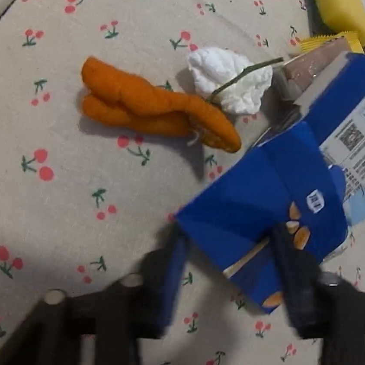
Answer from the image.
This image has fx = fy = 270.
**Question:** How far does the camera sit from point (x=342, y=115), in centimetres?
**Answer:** 9.9 centimeters

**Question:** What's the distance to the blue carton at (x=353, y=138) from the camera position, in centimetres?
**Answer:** 10.2 centimeters

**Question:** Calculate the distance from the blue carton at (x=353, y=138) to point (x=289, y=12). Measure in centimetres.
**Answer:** 13.8 centimeters

